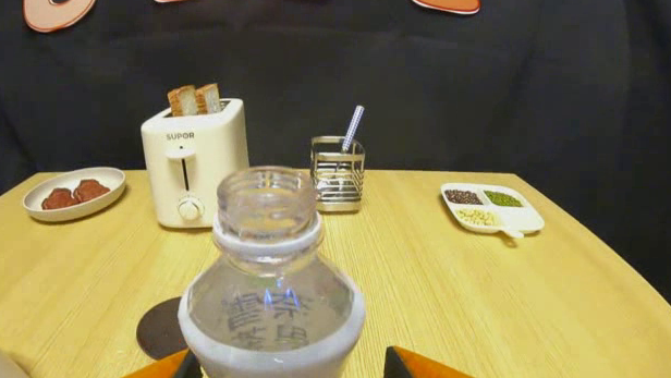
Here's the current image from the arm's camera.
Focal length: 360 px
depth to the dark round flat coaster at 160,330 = 0.255m.
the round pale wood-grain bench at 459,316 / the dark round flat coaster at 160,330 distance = 0.270m.
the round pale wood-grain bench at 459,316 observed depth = 0.302m.
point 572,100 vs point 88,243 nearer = Point 88,243.
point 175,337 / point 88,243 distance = 0.252m.
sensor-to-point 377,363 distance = 0.248m.
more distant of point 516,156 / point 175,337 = Point 516,156.
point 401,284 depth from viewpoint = 0.351m.
